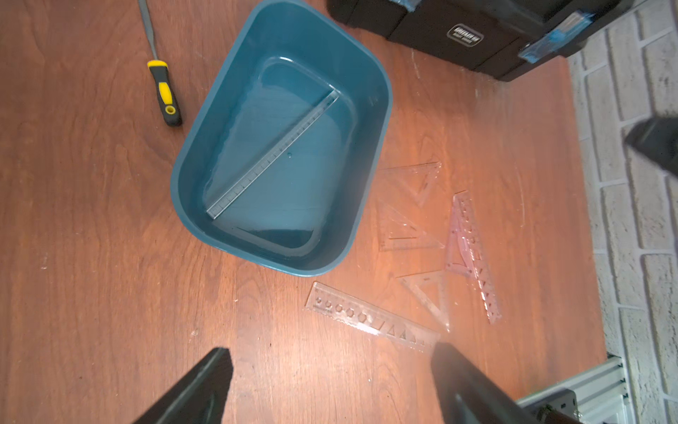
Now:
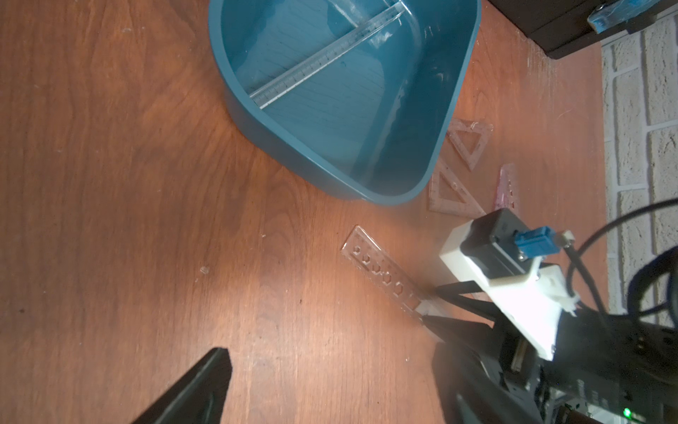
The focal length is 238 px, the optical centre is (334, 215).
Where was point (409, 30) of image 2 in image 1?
[346, 109]
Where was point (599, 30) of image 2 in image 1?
[532, 60]
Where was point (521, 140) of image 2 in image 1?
[474, 167]
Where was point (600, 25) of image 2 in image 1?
[533, 57]
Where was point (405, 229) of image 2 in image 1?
[358, 272]
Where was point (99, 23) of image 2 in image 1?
[110, 180]
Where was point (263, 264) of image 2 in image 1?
[238, 321]
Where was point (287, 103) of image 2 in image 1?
[245, 198]
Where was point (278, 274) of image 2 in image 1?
[250, 327]
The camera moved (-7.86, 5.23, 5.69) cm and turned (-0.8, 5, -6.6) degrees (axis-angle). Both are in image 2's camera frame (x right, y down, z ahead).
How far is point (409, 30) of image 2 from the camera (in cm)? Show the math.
Match in image 1: (346, 109)
Lens distortion: small, but non-square pixels can throw off triangulation
Estimated depth ≈ 26.2 cm
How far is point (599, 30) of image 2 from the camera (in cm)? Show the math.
Match in image 1: (532, 60)
Lens distortion: small, but non-square pixels can throw off triangulation
Estimated depth ≈ 34.2 cm
